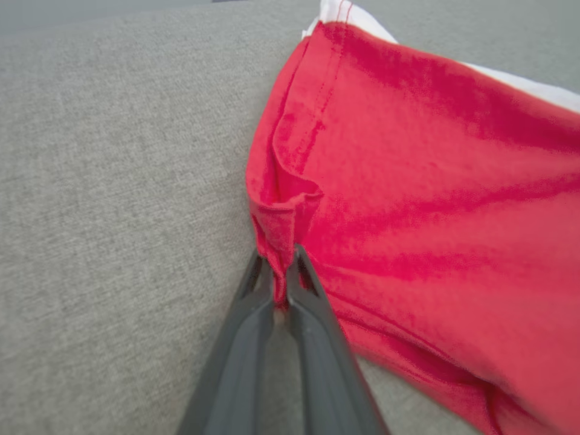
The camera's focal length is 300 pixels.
### Does the spot at pixel <287, 23> appear closer to the camera than the spot at pixel <196, 313> in this picture? (yes/no)
no

### How far is the spot at pixel <423, 245> from where the picture was taken? Tell me briefly.
0.113 metres from the camera.

### Does the camera see the spot at pixel <315, 116> at a greater distance than the spot at pixel <477, 286>? (yes/no)
yes

